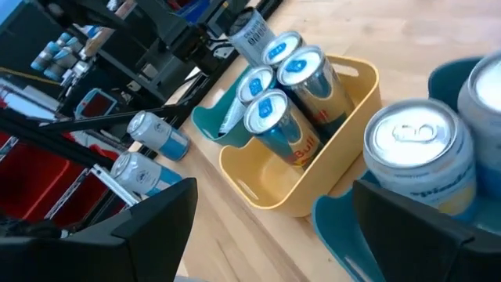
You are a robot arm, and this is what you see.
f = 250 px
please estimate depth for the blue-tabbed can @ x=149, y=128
About 19.9 inches
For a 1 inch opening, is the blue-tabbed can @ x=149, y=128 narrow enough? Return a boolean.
False
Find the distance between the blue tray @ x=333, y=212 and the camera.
About 9.6 inches
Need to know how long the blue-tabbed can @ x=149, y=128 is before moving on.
About 5.1 inches
